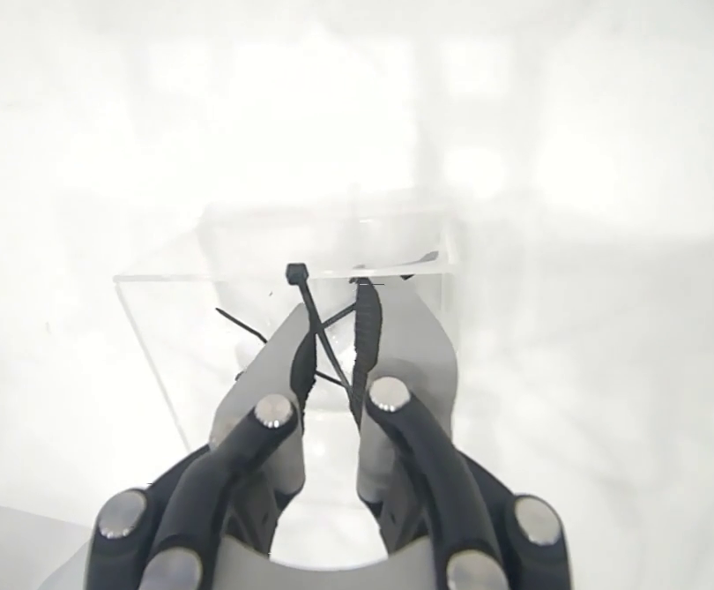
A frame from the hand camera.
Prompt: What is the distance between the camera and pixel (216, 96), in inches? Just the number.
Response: 4.7

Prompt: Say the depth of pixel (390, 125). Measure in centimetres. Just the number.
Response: 11.6

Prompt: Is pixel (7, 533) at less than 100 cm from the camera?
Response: No

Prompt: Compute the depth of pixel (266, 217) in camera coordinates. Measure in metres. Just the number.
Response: 0.134

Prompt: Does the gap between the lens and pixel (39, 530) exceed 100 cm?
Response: Yes

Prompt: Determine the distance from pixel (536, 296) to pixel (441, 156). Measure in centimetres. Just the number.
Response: 5.5

